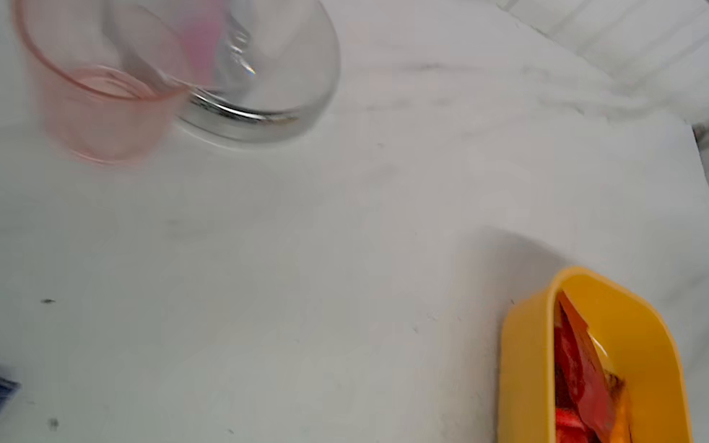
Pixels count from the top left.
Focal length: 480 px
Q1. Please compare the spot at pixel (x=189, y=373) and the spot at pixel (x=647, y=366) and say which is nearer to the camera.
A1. It looks like the spot at pixel (x=189, y=373) is nearer.

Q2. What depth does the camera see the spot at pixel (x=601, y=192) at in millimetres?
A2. I'd say 565 millimeters.

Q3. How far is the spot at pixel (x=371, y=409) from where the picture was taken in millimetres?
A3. The spot at pixel (x=371, y=409) sits about 314 millimeters away.

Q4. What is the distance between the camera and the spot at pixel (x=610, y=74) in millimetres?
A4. Close to 682 millimeters.

